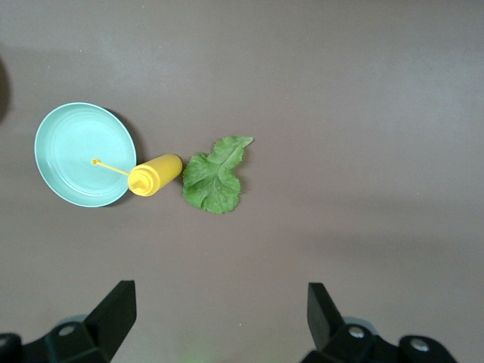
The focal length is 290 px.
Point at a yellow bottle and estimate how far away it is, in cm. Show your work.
Location: (150, 175)
Endpoints: (146, 162), (164, 185)
Apparent span = √((164 - 146)² + (185 - 162)²) = 29 px
Physical span ≈ 4.4 cm
Depth = focal length × physical span / apparent span = 290 × 4.4 / 29 = 44.0 cm
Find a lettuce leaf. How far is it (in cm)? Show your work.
Location: (212, 189)
Endpoints: (206, 209), (221, 139)
Apparent span = √((221 - 206)² + (209 - 139)²) = 72 px
Physical span ≈ 13.9 cm
Depth = focal length × physical span / apparent span = 290 × 13.9 / 72 = 56.0 cm
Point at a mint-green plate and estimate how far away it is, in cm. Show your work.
Location: (79, 132)
Endpoints: (68, 201), (99, 108)
Apparent span = √((99 - 68)² + (201 - 108)²) = 98 px
Physical span ≈ 19.4 cm
Depth = focal length × physical span / apparent span = 290 × 19.4 / 98 = 57.4 cm
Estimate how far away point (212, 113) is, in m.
0.54
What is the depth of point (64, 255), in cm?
62.3
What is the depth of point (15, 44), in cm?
53.5
